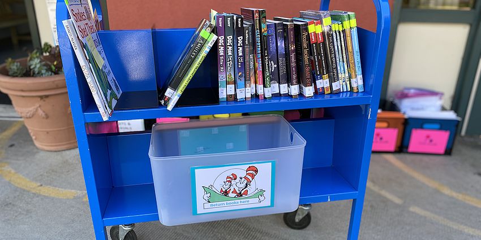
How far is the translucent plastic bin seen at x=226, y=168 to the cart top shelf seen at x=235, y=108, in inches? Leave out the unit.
6.4
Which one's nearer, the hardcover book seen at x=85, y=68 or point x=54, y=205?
hardcover book seen at x=85, y=68
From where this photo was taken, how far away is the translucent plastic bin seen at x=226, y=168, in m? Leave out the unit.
1.310
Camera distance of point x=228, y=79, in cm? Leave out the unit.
130.4
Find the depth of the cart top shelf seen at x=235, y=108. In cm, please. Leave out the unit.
129.2
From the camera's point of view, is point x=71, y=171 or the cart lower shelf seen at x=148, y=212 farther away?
point x=71, y=171
